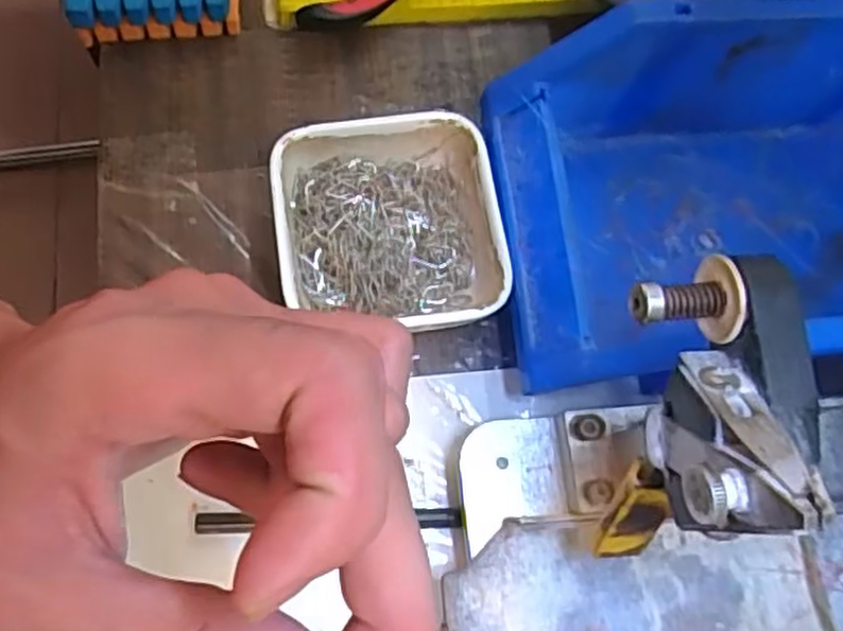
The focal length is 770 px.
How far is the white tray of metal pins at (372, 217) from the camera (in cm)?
29.4
